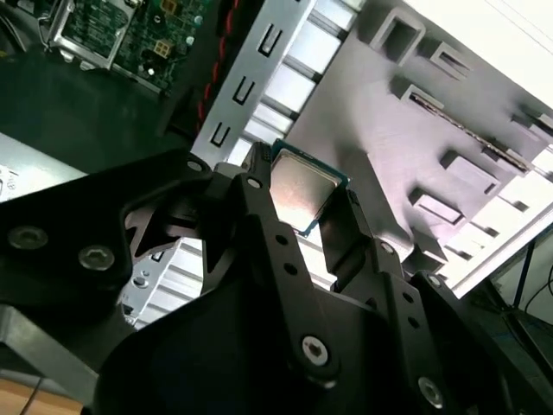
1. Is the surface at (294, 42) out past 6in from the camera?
Yep.
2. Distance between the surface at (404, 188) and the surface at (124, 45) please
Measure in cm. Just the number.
28.8
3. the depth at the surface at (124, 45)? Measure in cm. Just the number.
27.9
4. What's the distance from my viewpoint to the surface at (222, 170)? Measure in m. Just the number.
0.124
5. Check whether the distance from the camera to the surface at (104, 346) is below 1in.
Nope.
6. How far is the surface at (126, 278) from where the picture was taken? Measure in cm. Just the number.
6.6
